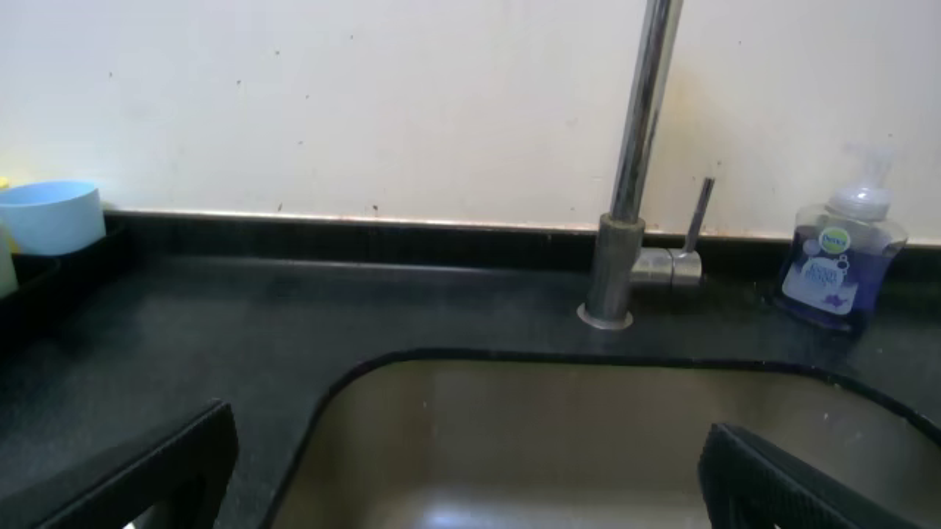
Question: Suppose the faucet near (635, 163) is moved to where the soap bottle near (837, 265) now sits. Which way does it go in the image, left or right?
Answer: right

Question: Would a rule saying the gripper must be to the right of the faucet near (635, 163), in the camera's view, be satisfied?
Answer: no

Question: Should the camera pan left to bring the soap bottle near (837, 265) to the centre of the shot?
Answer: no

